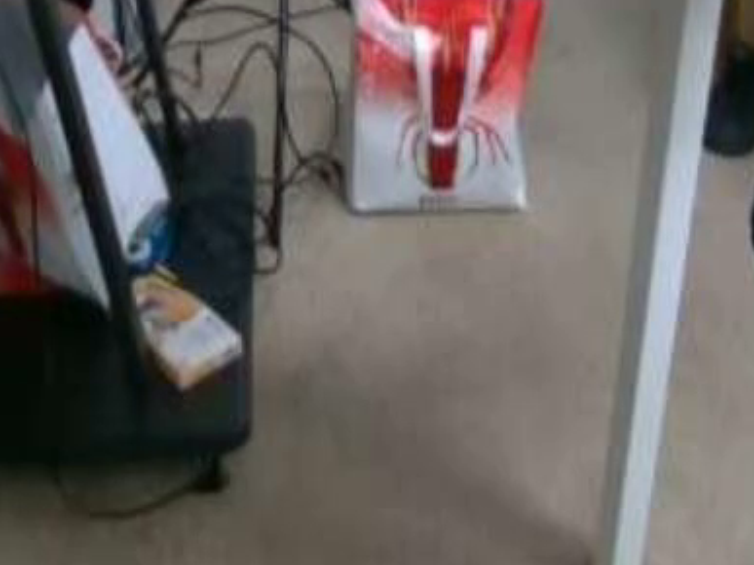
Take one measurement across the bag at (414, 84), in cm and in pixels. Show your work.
Physical span ≈ 27.2 cm
Edges: (354, 82), (525, 88)
Span in the image = √((525 − 354)² + (88 − 82)²) = 171 px
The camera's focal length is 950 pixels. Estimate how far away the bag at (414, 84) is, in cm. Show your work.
Distance from the camera = focal length × physical span ÷ span in the image = 950 × 27.2 ÷ 171 = 151.1 cm
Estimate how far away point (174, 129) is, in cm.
151.9
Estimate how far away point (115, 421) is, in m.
1.099
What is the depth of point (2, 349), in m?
1.195
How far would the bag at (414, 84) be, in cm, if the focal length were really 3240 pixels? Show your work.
Distance from the camera = focal length × physical span ÷ span in the image = 3240 × 27.2 ÷ 171 = 515.4 cm
